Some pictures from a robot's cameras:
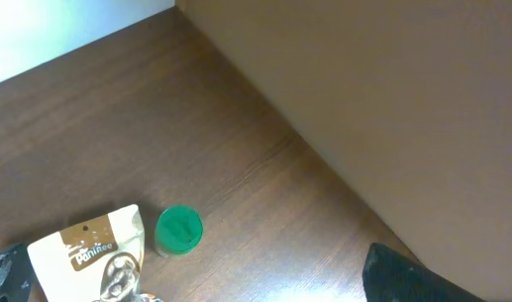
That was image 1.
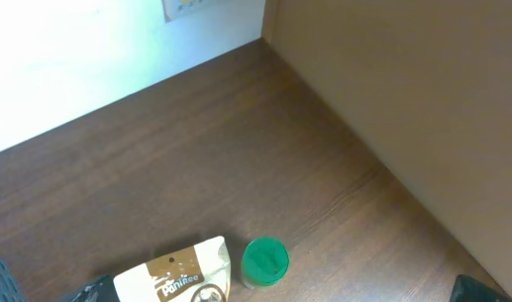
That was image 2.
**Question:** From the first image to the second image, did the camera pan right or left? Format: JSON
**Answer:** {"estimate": "left"}

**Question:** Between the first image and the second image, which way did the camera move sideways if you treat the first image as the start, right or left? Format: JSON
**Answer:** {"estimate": "left"}

